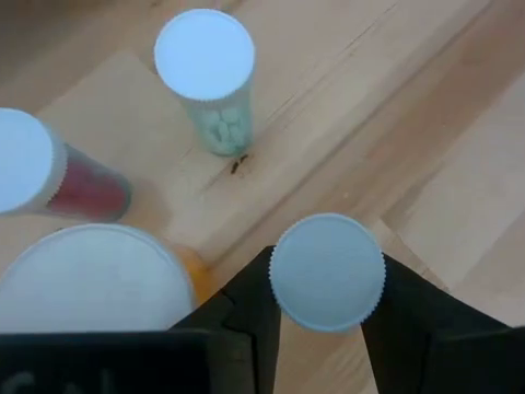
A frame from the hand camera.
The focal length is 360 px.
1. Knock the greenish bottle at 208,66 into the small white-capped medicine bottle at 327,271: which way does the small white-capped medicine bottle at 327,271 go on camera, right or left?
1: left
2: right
2
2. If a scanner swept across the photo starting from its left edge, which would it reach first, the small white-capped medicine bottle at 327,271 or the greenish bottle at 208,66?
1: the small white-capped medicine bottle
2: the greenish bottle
2
